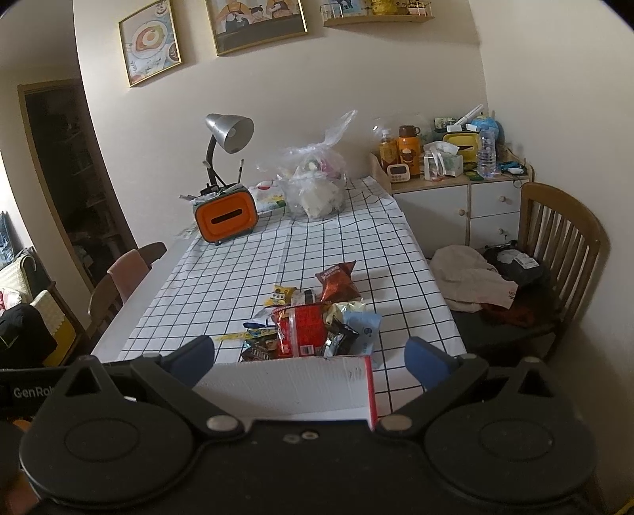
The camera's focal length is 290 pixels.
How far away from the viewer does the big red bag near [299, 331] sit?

That's 44.9 cm.

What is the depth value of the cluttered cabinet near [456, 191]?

91.4 cm.

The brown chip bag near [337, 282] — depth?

The camera is 53.3 cm from the brown chip bag near [337, 282].

